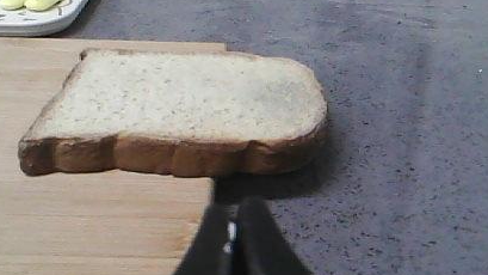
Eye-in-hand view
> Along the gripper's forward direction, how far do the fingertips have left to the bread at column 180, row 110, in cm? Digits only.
16.5
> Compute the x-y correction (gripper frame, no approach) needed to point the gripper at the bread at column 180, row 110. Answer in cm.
left by 2.8 and down by 4.1
